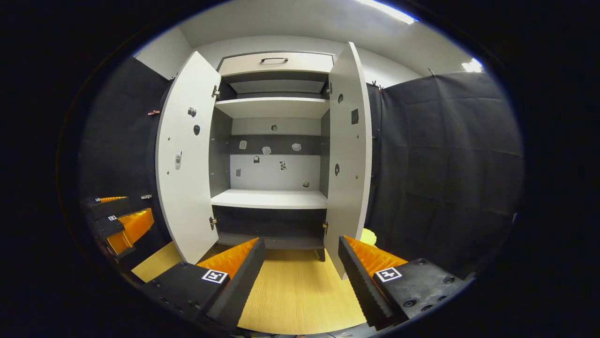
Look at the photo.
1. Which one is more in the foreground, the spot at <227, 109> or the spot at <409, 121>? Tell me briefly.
The spot at <227, 109>, by the look of it.
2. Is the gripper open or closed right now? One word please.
Open
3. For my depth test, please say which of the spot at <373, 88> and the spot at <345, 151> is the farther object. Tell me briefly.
Farther: the spot at <373, 88>
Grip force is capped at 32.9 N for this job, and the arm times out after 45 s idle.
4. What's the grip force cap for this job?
The grip force is capped at 32.9 N.
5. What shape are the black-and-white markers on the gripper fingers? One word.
Square
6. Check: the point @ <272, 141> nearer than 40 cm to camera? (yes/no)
No
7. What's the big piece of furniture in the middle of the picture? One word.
Cabinet
